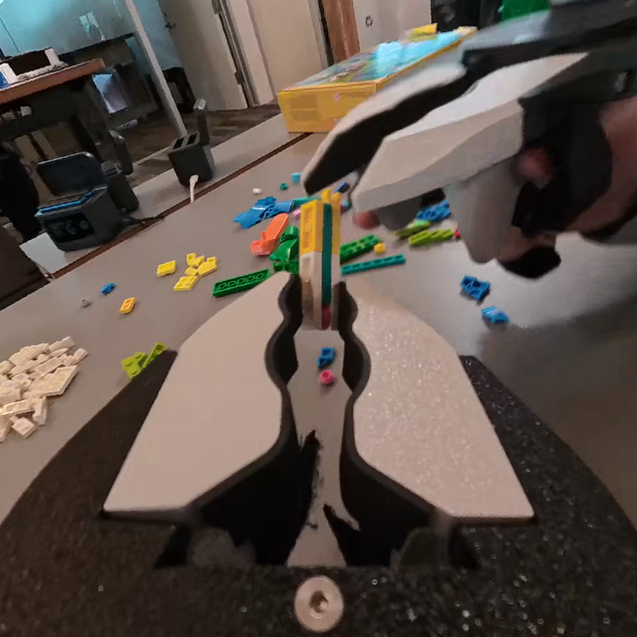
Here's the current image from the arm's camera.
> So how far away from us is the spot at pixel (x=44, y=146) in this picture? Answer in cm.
Roughly 329.5 centimetres.
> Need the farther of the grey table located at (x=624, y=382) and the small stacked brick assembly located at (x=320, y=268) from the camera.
The grey table.
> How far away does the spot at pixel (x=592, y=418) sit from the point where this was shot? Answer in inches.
Roughly 7.2 inches.
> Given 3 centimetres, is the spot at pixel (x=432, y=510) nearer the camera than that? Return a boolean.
False
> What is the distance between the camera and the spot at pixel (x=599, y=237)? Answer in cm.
Roughly 21.4 centimetres.
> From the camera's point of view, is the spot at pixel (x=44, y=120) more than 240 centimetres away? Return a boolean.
False
